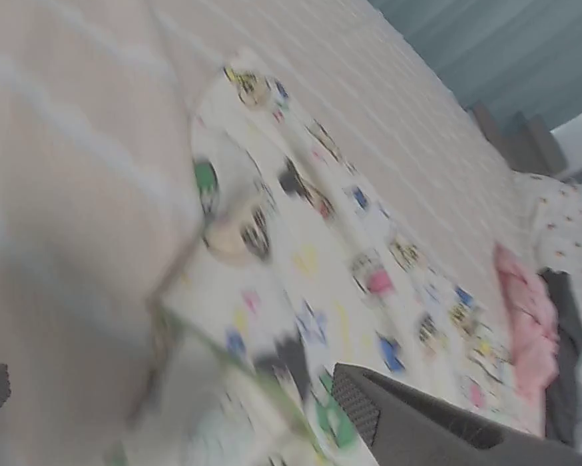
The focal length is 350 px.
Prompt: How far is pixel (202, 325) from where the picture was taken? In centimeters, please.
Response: Maybe 14.0cm.

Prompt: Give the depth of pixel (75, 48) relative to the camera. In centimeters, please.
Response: It's 16.2cm away.

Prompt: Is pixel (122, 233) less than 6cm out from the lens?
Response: no

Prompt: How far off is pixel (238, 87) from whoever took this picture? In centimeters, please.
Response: Pixel (238, 87) sits about 26.0cm away.

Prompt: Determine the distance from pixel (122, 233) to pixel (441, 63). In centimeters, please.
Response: Estimated: 154.3cm.

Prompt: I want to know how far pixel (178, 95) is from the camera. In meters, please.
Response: Looks like 0.207m.

